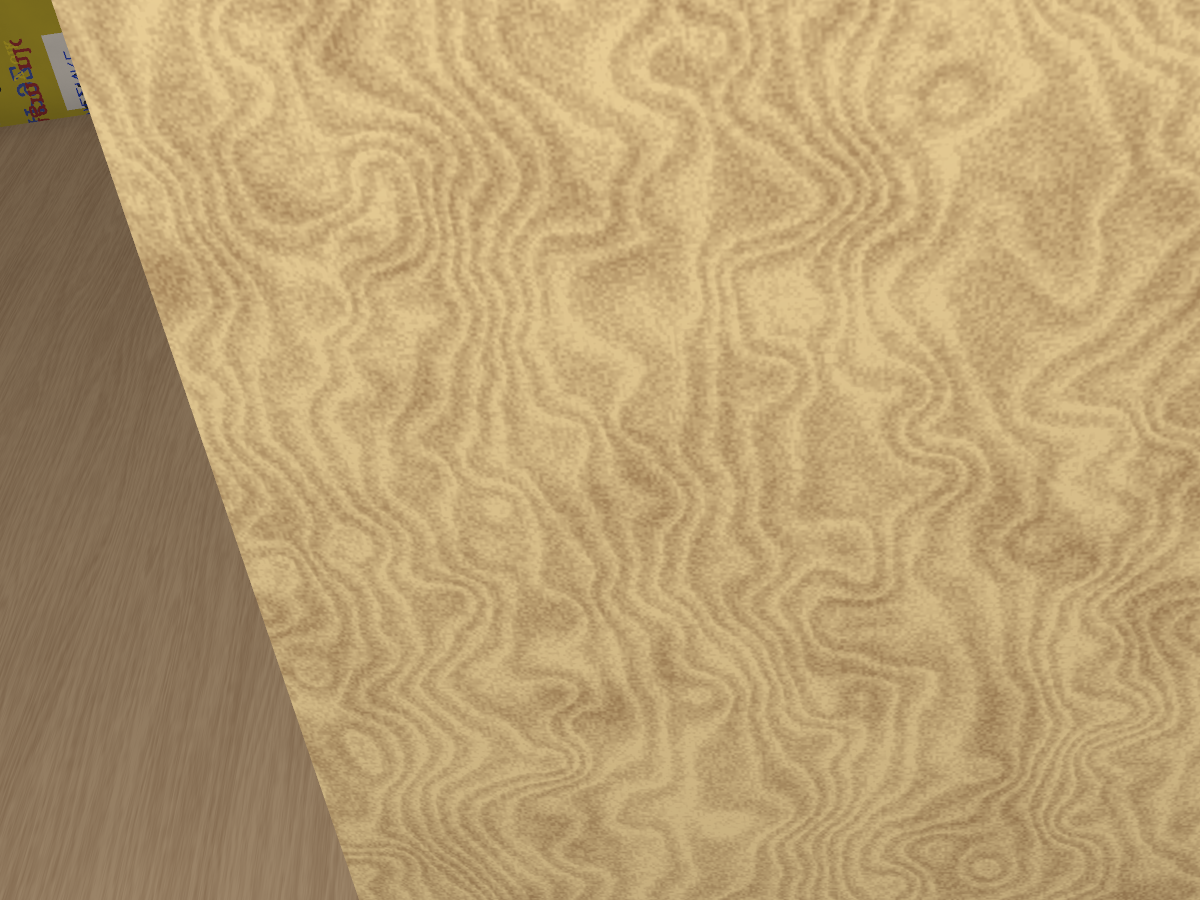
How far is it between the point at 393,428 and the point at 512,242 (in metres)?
0.028

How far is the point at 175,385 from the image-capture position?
0.876 m

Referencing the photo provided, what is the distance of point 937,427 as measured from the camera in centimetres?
15.2

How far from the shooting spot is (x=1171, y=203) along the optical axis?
5.31 inches

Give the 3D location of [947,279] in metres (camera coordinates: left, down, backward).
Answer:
(-0.035, -0.017, -0.142)

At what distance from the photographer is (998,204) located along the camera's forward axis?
0.448 feet

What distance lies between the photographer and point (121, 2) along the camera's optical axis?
13.4 cm

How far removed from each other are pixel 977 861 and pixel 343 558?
0.094 meters

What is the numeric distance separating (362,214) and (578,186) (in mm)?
22

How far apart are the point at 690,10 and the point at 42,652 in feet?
2.082

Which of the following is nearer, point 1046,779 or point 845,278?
point 845,278

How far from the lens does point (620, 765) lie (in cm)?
18.8

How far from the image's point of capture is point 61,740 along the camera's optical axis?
0.633 metres

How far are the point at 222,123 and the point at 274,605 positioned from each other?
64 millimetres

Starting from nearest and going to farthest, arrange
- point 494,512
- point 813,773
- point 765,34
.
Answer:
point 765,34, point 494,512, point 813,773

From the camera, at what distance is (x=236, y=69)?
13.7cm

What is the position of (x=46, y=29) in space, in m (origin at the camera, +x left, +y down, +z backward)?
(0.485, -0.369, -1.250)

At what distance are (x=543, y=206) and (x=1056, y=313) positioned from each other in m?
0.052

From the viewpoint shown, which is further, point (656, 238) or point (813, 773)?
point (813, 773)

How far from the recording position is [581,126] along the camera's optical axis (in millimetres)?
136

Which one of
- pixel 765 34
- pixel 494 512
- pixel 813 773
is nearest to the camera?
pixel 765 34

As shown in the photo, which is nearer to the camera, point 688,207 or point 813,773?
point 688,207

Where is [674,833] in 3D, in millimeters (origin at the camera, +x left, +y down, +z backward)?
(-10, 52, -195)
